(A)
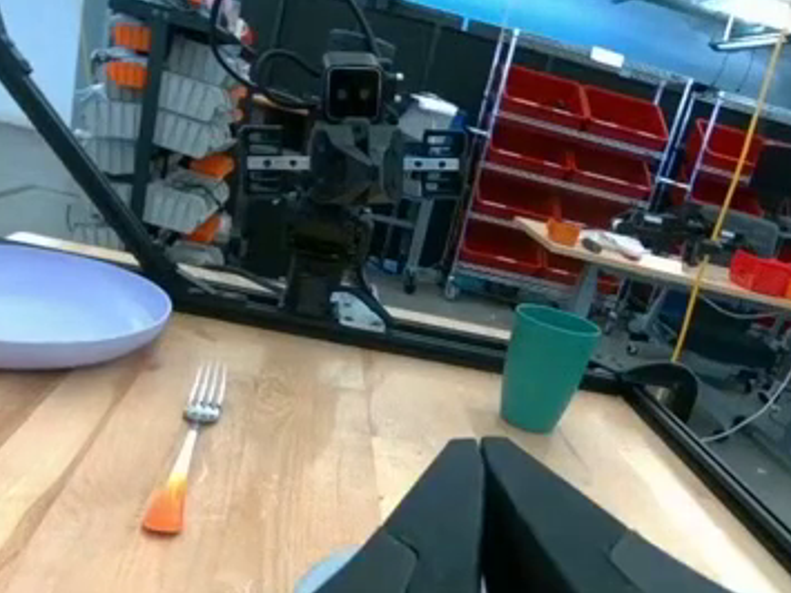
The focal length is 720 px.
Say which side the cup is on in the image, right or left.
Right.
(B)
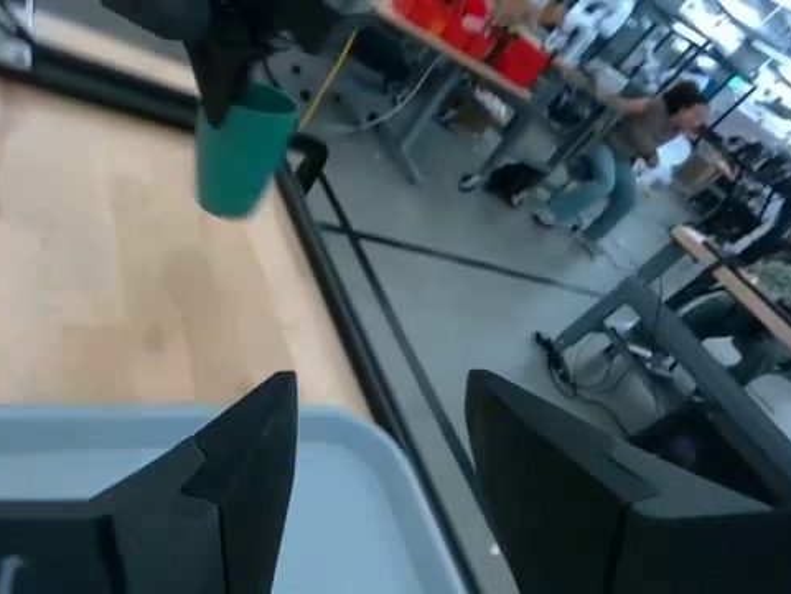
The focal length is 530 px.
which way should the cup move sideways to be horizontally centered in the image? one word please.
Right.
